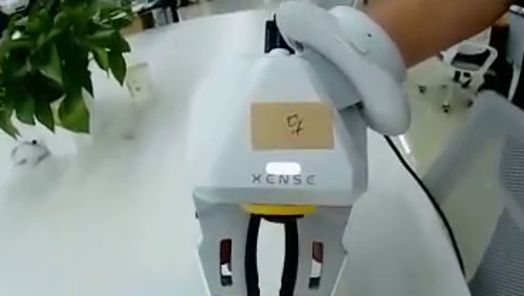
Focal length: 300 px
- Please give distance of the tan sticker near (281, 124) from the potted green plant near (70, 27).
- 51 cm
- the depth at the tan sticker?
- 9 cm
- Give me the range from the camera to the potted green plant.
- 38 cm
